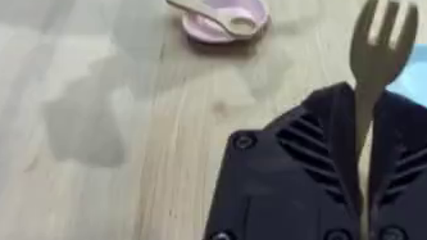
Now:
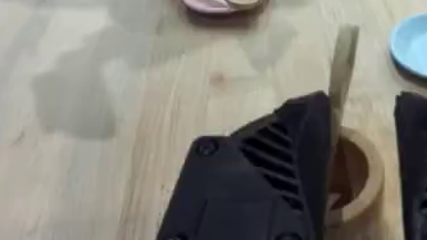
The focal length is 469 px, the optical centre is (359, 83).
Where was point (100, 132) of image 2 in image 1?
[110, 160]
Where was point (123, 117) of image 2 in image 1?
[131, 145]
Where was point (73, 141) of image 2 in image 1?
[84, 168]
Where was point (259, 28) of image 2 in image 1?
[257, 58]
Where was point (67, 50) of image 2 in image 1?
[74, 78]
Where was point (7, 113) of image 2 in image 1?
[19, 140]
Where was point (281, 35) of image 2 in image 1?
[278, 64]
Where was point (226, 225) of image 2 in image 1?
on the gripper
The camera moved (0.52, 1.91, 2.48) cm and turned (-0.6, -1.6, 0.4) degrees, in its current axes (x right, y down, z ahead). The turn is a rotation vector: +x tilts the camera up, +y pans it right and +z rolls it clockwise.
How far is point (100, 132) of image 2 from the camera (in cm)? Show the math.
In image 1: (110, 160)
Lens distortion: small
With the camera's turn undone = (110, 160) rotated by (0.6, 1.6, -0.4) degrees = (127, 156)
Parallax in x = 127 - 100 = 27 px
Pixels from centre = 127 - 359 = -232 px
Depth = (focal length × move right - pixels from centre × move ahead) / parallax = (469 × 0.52 - (-232) × 2.48) / 27 = (243.88 - (-575.36)) / 27 = 819.24 / 27 = 30.3 cm
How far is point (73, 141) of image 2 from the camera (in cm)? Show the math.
In image 1: (84, 168)
Lens distortion: small
With the camera's turn undone = (84, 168) rotated by (0.6, 1.6, -0.4) degrees = (102, 163)
Parallax in x = 102 - 73 = 29 px
Pixels from centre = 102 - 359 = -257 px
Depth = (focal length × move right - pixels from centre × move ahead) / parallax = (469 × 0.52 - (-257) × 2.48) / 29 = (243.88 - (-637.36)) / 29 = 881.24 / 29 = 30.4 cm
